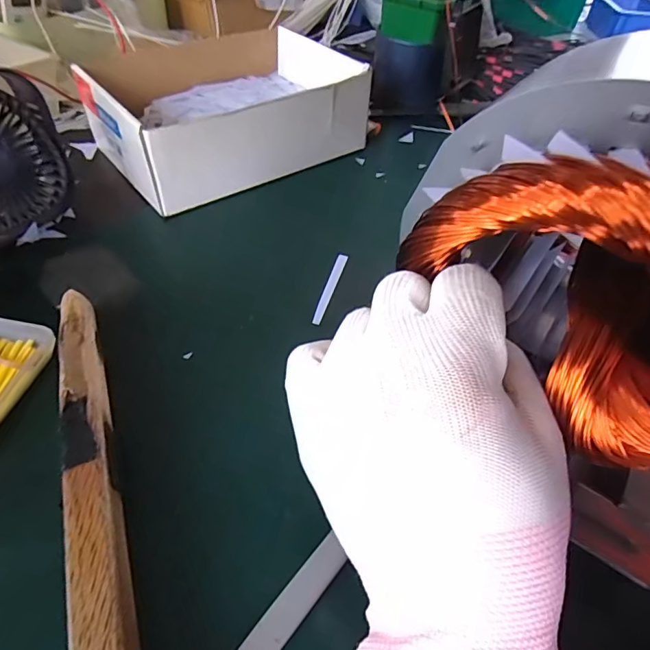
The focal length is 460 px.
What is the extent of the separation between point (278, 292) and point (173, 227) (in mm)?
122

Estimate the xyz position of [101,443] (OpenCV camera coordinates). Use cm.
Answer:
(-11.4, 6.0, 23.5)

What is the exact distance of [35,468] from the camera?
258 mm

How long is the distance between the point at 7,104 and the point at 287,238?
24.1 cm

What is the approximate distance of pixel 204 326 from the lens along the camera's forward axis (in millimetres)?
329

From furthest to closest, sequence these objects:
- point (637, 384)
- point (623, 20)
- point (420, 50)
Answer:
point (623, 20) > point (420, 50) > point (637, 384)

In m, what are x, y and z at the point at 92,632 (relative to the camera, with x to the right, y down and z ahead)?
(-0.092, 0.122, 0.182)

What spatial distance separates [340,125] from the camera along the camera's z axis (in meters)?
0.497

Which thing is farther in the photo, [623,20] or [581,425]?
[623,20]

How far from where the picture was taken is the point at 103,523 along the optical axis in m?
0.208

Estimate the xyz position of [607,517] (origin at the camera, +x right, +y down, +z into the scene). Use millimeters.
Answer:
(134, 91, 219)

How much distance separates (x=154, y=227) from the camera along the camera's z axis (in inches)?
15.82

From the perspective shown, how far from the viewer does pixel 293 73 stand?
0.552 meters

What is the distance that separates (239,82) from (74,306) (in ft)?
1.202

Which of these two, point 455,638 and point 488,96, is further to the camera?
point 488,96

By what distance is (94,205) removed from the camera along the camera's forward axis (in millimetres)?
432

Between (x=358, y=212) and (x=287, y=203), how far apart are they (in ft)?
0.231

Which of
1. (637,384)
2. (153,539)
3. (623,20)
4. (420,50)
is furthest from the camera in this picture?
(623,20)

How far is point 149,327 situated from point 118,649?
19.8cm

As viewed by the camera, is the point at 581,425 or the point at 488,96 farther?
the point at 488,96

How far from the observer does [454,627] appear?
0.136 metres

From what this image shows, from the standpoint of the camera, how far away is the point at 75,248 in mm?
379

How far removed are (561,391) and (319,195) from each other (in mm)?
332
